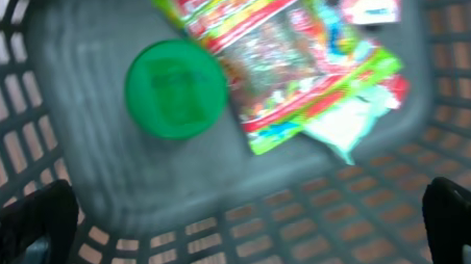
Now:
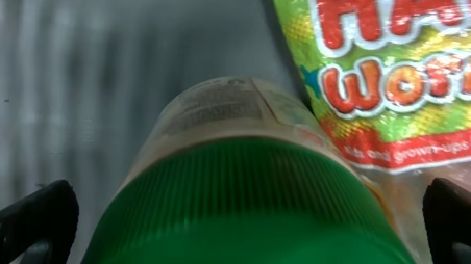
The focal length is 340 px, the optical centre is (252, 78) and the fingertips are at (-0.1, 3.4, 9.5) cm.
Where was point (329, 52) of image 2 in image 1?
[185, 18]
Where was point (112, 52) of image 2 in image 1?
[105, 55]
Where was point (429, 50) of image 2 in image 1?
[215, 2]
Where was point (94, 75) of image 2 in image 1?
[101, 67]
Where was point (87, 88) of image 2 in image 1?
[100, 74]
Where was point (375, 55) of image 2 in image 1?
[200, 11]
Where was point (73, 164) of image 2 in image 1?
[106, 112]
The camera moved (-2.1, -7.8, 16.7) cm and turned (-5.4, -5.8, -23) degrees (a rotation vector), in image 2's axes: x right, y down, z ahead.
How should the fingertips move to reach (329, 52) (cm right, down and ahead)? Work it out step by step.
Same point in image 1: (185, 18)
Lens distortion: small
Without the rotation = (185, 18) rotated by (5.4, 5.8, 23) degrees = (253, -29)
Shift in y = -29 − 52 = -81 px
Pixels from centre = -29 − 78 = -107 px
Depth = (focal length × move down − pixels from centre × move ahead) / shift = (340 × (-7.8) − (-107) × 16.7) / (-81) = (-2652 − (-1786.9)) / (-81) = -865.1 / (-81) = 10.7 cm
Right of the camera = (x − centre x) × depth / focal length = (329 − 252) × 10.7 / 340 = 2.4 cm
Down from the camera = (y − centre y) × depth / focal length = (52 − 78) × 10.7 / 340 = -0.8 cm
From the fingertips = (right, down, depth) − fingertips = (2.4, -0.8, 10.7) − (-0.1, 3.4, 9.5) = (2.5, -4.2, 1.2) cm
Between the fingers? no
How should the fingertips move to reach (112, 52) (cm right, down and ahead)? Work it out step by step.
Same point in image 1: (105, 55)
Lens distortion: small
Without the rotation = (105, 55) rotated by (5.4, 5.8, 23) degrees = (167, -24)
Shift in y = -24 − 52 = -76 px
Pixels from centre = -24 − 78 = -102 px
Depth = (focal length × move down − pixels from centre × move ahead) / shift = (340 × (-7.8) − (-102) × 16.7) / (-76) = (-2652 − (-1703.4)) / (-76) = -948.6 / (-76) = 12.5 cm
Right of the camera = (x − centre x) × depth / focal length = (112 − 252) × 12.5 / 340 = -5.1 cm
Down from the camera = (y − centre y) × depth / focal length = (52 − 78) × 12.5 / 340 = -1.0 cm
From the fingertips = (right, down, depth) − fingertips = (-5.1, -1.0, 12.5) − (-0.1, 3.4, 9.5) = (-5.0, -4.4, 3.0) cm
Between the fingers? no
